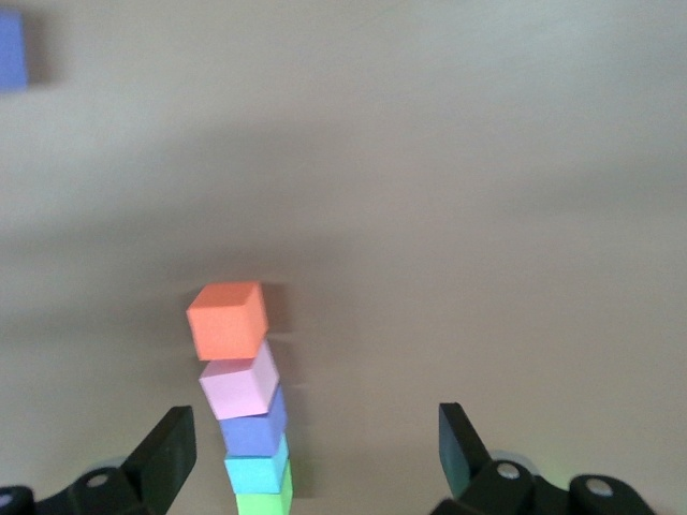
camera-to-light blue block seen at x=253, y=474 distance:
50 cm.
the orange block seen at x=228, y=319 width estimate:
9 cm.
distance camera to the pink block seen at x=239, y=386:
45 cm.
